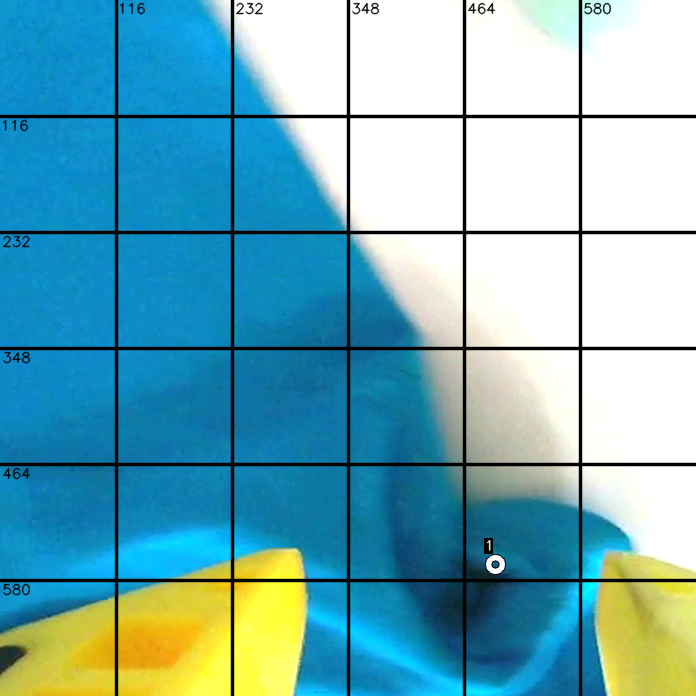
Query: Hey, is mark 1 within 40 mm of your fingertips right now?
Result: No
